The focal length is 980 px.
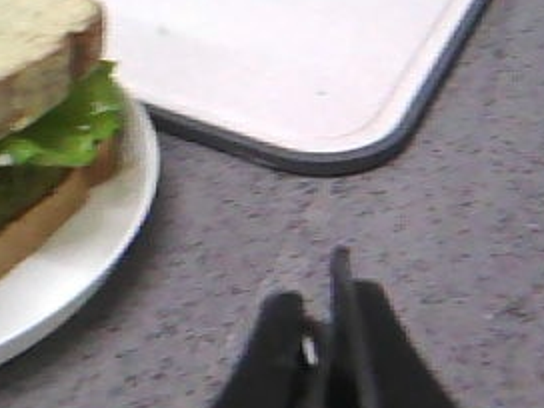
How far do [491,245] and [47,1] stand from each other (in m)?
0.18

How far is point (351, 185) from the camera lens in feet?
1.26

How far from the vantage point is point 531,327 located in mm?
336

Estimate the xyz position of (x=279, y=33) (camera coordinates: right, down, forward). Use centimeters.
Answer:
(0.3, -7.8, 44.7)

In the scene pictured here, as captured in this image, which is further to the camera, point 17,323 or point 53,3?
point 53,3

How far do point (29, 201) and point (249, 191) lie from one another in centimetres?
8.4

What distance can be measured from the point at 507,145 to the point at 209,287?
0.15m

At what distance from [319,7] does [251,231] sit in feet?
0.50

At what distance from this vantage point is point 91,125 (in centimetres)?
33.6

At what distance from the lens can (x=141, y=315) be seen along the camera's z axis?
1.075ft

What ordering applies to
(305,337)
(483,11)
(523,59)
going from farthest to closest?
(483,11) > (523,59) > (305,337)

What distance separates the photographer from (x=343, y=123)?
1.309 feet

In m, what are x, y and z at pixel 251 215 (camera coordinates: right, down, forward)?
(-0.008, 0.004, 0.367)

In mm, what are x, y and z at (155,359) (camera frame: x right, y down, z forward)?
(-36, 48, 315)

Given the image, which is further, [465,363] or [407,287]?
[407,287]

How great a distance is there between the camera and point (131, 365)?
0.31 metres

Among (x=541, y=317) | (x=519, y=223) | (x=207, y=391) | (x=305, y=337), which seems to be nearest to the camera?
(x=305, y=337)

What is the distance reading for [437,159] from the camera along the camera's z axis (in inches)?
15.67

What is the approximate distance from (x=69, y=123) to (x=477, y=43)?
0.719 ft

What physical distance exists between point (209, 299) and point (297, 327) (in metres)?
0.23

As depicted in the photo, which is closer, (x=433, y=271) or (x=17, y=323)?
(x=17, y=323)

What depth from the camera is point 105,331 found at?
1.056ft

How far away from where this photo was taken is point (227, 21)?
451 mm
